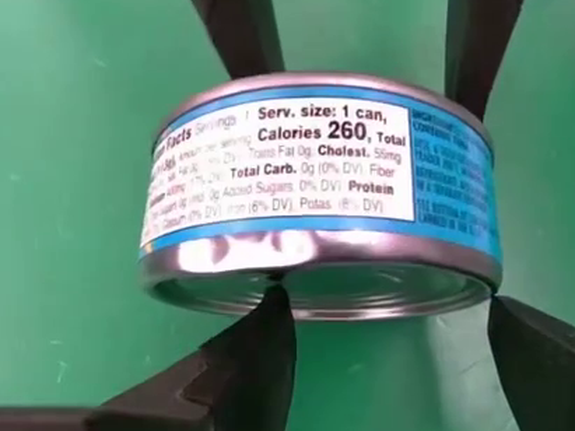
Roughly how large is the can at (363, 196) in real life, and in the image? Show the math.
Actual size ~ 7.1 cm
Opposite edges: (148, 196), (494, 196)
Apparent size = 494 - 148 = 346 px
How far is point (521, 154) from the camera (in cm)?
17.0
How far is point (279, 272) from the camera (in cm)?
7.7
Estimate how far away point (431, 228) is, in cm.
7.9
